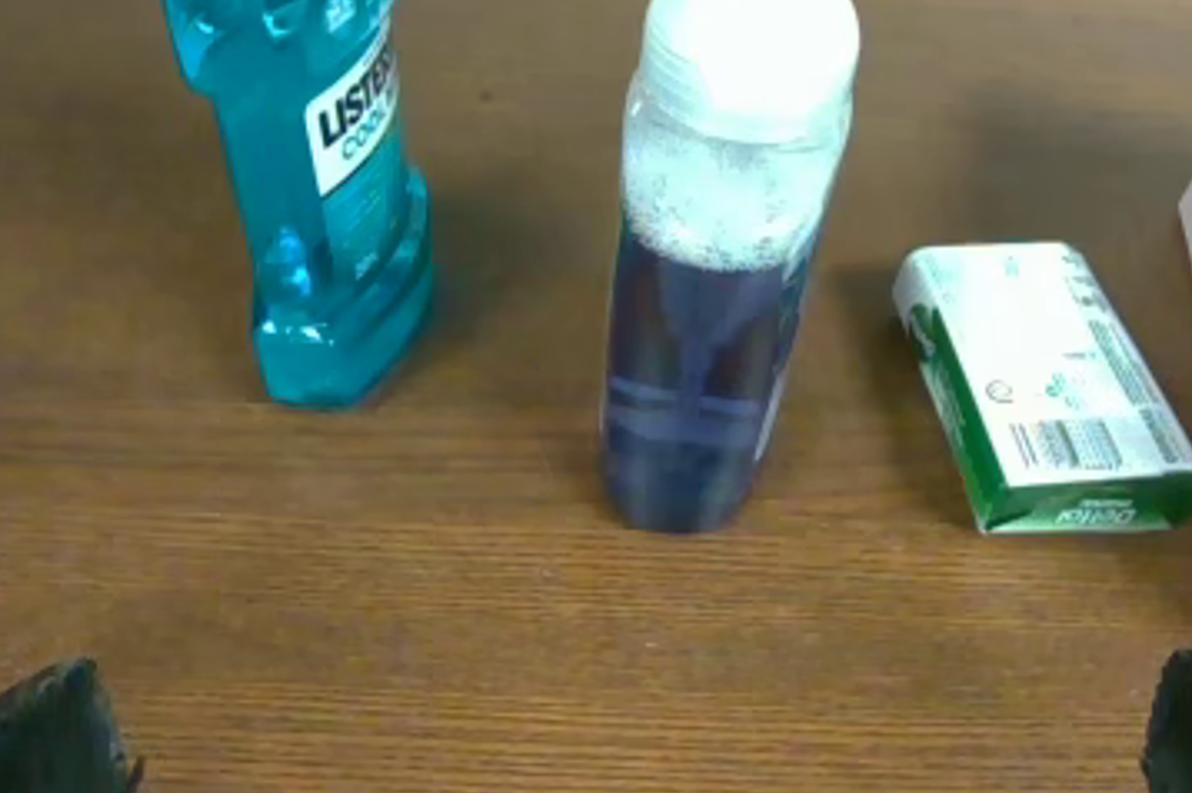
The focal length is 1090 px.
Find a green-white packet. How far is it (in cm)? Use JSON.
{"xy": [1047, 384], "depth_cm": 27.8}
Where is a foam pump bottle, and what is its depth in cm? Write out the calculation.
Location: (730, 231)
Edge pixels: (627, 113), (845, 144)
Apparent size = sqrt((845 - 627)^2 + (144 - 113)^2) = 220 px
Real size ≈ 4.1 cm
Distance = focal length * real size / apparent size = 1090 * 4.1 / 220 = 20.3 cm
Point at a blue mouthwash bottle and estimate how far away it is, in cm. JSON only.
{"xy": [317, 101], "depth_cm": 23.1}
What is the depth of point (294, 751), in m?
0.23
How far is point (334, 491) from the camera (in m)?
0.27
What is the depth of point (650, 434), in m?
0.25
